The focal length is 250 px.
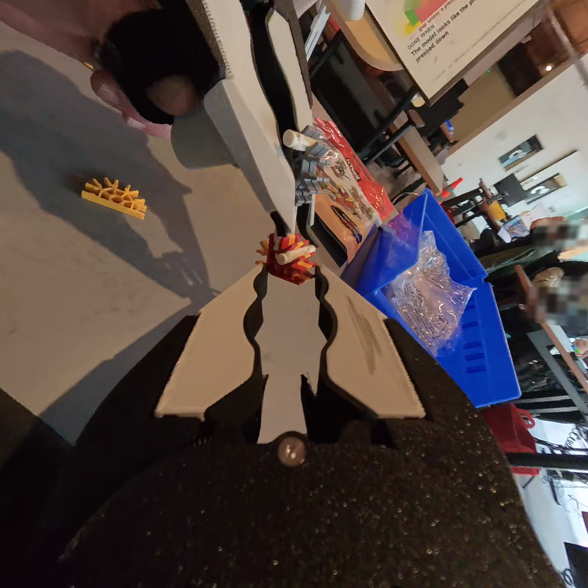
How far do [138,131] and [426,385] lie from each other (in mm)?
292

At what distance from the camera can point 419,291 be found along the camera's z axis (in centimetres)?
34.0

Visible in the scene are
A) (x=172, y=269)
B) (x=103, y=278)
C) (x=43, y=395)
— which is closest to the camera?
(x=43, y=395)

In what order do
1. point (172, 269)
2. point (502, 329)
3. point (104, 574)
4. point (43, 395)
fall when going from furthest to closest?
point (502, 329) > point (172, 269) > point (43, 395) > point (104, 574)

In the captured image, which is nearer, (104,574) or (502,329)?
(104,574)

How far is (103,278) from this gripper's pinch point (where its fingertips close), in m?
0.125

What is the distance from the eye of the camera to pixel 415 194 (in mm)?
2943

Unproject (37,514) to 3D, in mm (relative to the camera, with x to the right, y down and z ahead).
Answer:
(-101, 87, 97)

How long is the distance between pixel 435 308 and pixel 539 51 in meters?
7.710

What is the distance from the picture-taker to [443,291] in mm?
387

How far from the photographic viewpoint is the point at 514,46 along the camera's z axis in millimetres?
4849

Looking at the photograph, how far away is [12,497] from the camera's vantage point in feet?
0.313

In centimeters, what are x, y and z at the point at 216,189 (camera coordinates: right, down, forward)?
(-8.1, -10.9, 25.7)

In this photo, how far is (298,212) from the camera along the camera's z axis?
141mm

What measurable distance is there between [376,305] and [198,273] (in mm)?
192

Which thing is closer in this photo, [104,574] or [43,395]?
[104,574]

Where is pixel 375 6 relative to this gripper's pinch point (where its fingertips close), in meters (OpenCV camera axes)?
(0.075, -0.254, 0.078)

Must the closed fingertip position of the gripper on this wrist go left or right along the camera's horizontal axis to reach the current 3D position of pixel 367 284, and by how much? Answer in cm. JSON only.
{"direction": "right", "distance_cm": 9.3}

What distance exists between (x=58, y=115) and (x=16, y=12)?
0.288ft

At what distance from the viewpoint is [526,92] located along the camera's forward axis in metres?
4.695

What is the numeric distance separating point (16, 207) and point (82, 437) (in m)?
0.168

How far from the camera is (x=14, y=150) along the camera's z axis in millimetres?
157

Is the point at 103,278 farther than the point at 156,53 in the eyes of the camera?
Yes

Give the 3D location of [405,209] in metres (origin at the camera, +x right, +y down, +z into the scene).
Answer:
(0.205, -0.156, 0.455)

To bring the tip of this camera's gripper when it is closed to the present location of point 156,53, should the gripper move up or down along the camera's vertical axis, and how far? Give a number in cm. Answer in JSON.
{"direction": "up", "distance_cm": 7.6}

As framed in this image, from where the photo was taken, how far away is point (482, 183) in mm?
4477

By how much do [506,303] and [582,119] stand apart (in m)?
5.567
